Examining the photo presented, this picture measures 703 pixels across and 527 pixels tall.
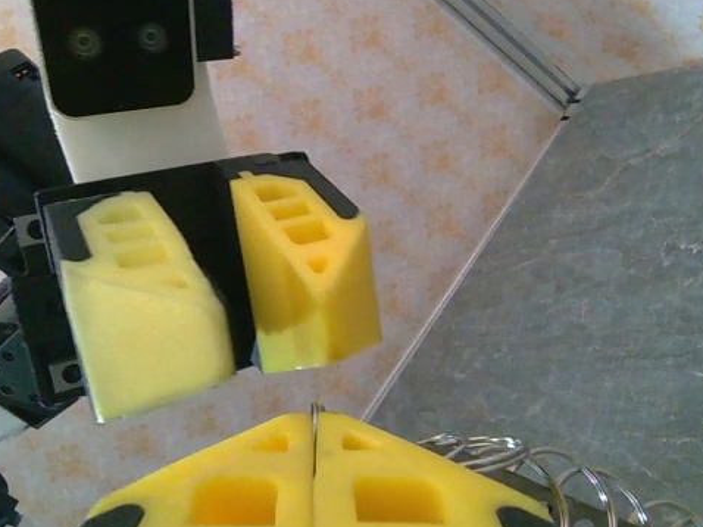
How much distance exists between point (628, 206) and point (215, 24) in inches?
20.71

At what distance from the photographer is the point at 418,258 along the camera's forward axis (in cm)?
85.2

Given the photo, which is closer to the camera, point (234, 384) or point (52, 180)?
point (52, 180)

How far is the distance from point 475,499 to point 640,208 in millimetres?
575

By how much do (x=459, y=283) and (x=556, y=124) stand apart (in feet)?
1.008

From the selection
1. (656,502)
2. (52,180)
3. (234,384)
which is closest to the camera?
(52,180)

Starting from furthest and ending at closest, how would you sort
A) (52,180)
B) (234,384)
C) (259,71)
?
(234,384) → (259,71) → (52,180)

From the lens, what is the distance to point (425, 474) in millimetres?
73

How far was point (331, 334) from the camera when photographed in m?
0.116

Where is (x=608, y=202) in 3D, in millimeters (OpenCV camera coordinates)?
(269, -65, 615)

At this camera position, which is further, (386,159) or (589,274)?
(386,159)

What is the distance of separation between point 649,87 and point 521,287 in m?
0.278

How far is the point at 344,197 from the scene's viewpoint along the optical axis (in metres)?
0.151

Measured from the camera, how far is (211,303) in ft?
0.351

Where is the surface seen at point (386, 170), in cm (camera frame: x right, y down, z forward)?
(4.8, -13.3, 81.3)

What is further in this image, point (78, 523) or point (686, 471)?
point (78, 523)

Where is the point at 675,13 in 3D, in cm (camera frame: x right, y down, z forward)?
(33.5, -25.8, 59.3)

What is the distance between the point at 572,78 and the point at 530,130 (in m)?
0.091

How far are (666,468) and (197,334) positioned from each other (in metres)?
0.409

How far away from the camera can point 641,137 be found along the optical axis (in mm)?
629

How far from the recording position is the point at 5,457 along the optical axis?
739 millimetres

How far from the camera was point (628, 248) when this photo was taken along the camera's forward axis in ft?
1.819

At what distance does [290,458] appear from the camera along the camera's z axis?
0.076m
